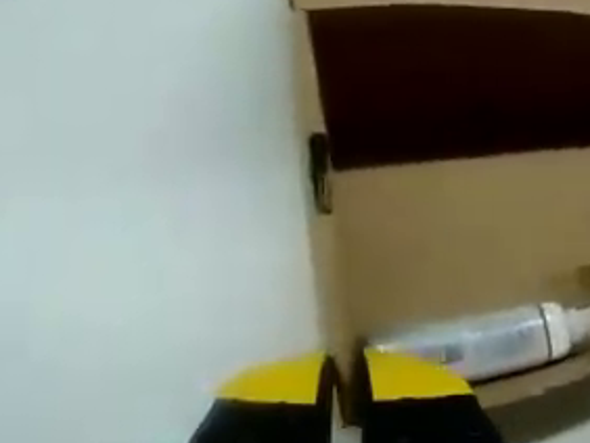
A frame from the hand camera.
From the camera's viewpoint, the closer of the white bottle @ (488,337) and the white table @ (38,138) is the white bottle.
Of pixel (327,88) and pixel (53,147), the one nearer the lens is pixel (327,88).
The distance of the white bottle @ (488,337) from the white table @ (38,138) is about 27.7cm.
